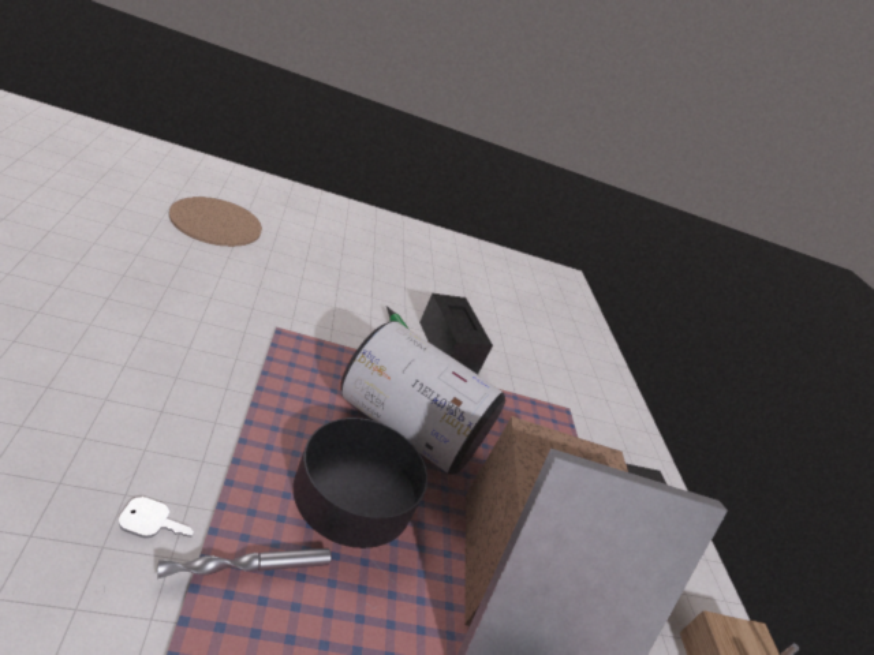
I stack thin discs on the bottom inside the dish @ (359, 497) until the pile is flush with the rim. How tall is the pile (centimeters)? 2.4 cm
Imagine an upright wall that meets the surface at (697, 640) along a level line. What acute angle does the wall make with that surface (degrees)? 0 degrees
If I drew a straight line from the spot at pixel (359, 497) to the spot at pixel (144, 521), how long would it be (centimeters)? 13.3 cm
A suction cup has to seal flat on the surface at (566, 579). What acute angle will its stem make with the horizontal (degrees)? 18 degrees
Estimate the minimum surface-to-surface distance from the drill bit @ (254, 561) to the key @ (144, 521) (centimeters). 1.9 cm
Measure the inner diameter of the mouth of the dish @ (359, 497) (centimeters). 8.3 cm
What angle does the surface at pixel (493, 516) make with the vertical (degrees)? 0 degrees
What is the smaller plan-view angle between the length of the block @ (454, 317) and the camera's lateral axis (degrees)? 71 degrees
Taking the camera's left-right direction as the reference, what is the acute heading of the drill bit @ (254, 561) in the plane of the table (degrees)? 19 degrees
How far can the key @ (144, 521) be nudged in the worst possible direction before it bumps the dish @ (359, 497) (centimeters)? 6.6 cm
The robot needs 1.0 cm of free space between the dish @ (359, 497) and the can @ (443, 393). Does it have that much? no
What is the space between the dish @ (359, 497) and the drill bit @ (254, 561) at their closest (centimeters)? 1.1 cm
